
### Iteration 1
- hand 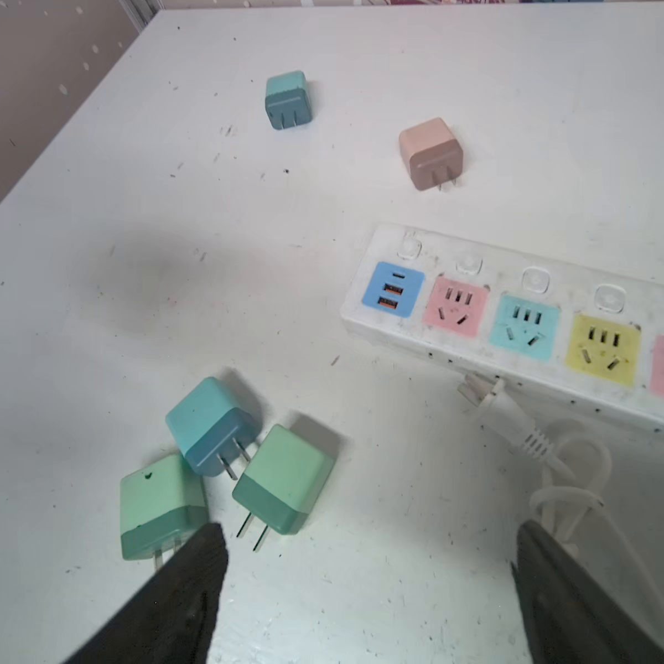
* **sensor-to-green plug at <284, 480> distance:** 21.1 cm
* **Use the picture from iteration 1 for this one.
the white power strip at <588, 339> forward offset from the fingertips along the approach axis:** 12.4 cm

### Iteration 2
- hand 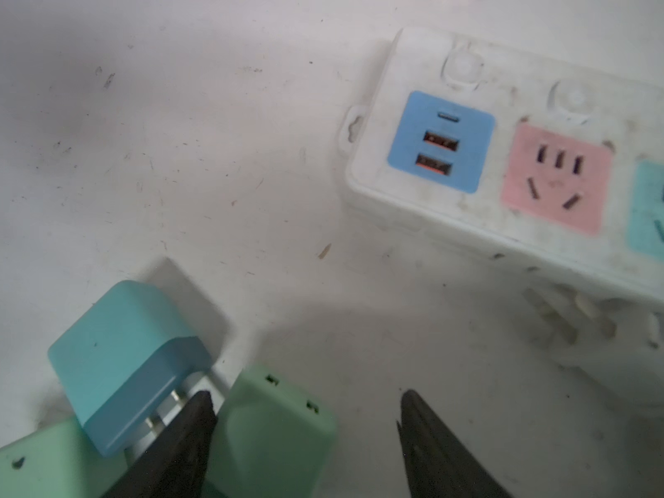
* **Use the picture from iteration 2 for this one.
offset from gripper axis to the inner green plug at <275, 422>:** 1.0 cm left, then 0.4 cm down
